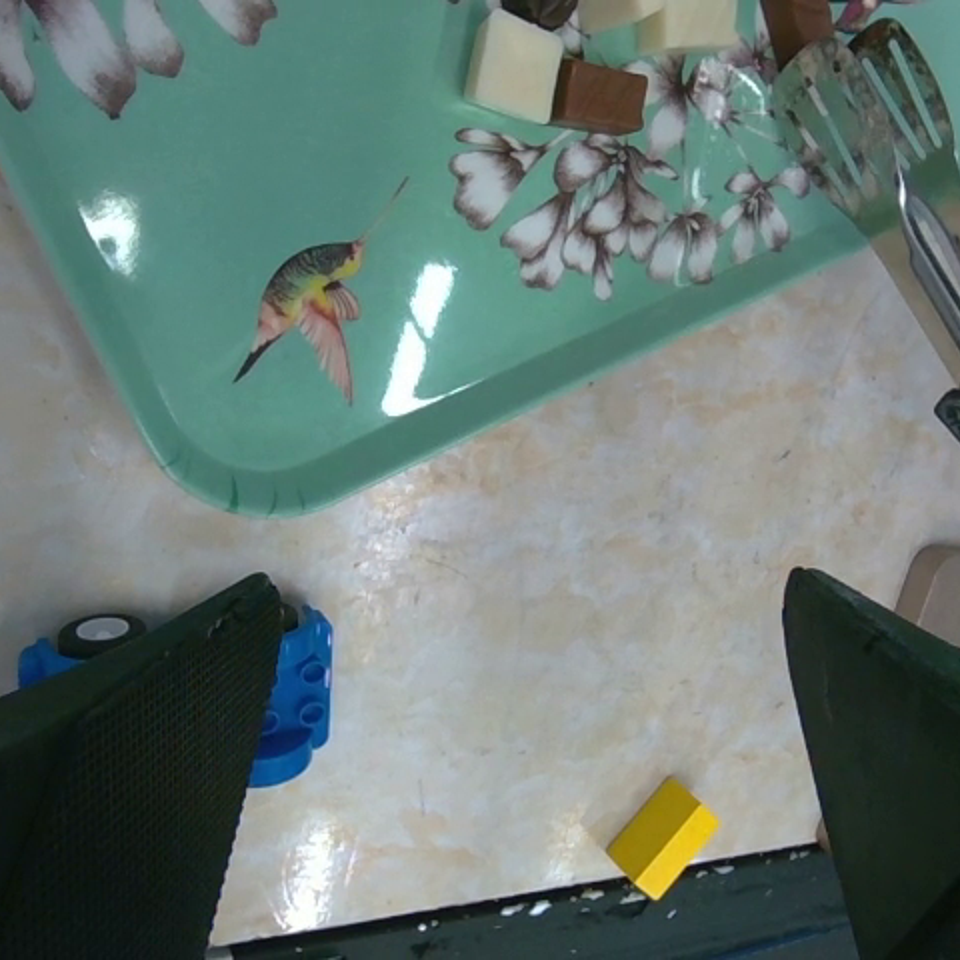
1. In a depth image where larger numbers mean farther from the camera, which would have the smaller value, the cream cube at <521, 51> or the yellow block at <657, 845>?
The cream cube
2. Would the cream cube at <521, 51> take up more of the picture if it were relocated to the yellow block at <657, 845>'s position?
No
